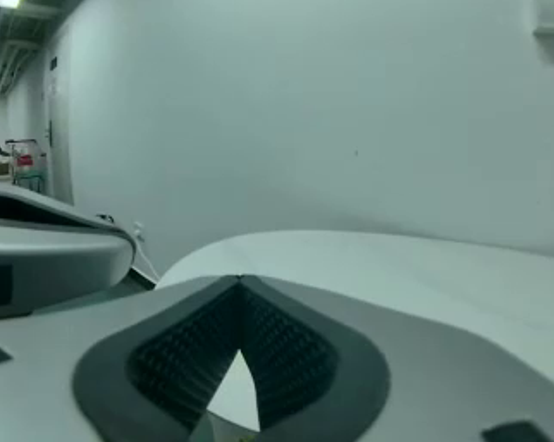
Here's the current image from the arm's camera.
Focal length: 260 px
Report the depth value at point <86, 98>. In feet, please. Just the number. 5
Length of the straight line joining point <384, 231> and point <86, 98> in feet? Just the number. 7
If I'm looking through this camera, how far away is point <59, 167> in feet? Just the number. 8
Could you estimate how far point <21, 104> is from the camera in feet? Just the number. 11
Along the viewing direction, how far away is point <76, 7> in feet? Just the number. 5
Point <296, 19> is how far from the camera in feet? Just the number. 2
